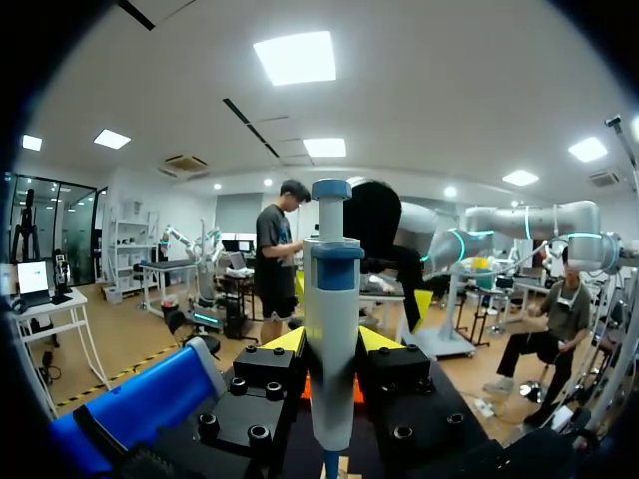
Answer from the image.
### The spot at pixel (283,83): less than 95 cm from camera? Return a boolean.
false

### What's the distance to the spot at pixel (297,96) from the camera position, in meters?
1.717 m

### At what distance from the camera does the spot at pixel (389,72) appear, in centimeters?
128.2 cm

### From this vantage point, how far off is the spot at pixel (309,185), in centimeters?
485.7 cm

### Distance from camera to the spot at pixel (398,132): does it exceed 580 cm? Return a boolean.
false

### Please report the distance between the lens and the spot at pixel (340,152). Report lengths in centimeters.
305.1 cm

